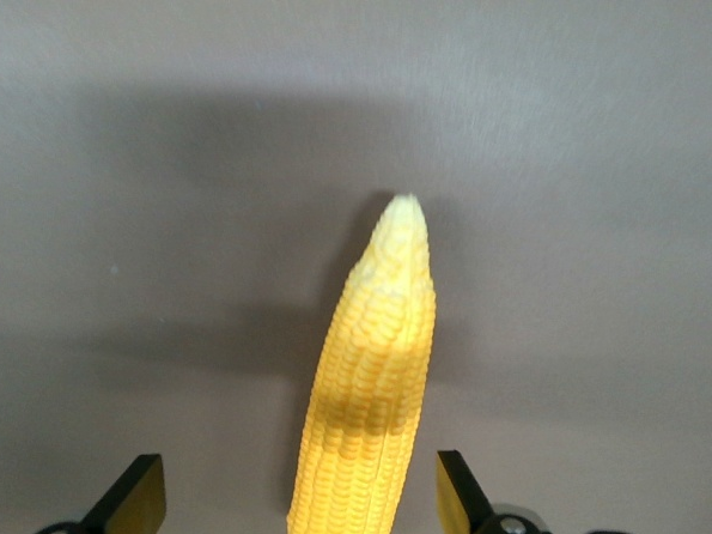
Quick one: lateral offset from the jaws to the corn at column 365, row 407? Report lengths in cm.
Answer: 2.4cm right
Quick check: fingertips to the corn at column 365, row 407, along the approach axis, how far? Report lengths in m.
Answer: Roughly 0.014m
